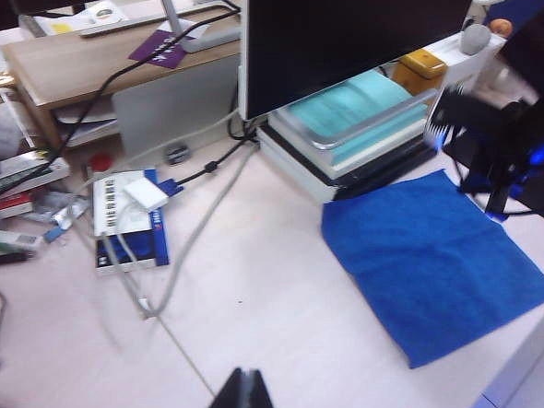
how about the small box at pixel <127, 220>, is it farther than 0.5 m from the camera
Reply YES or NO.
YES
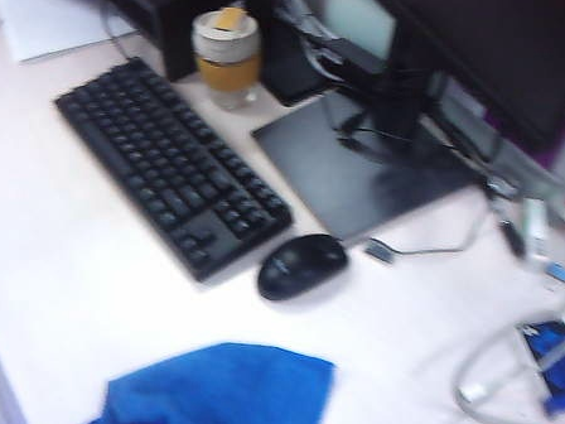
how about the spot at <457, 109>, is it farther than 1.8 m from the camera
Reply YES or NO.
NO
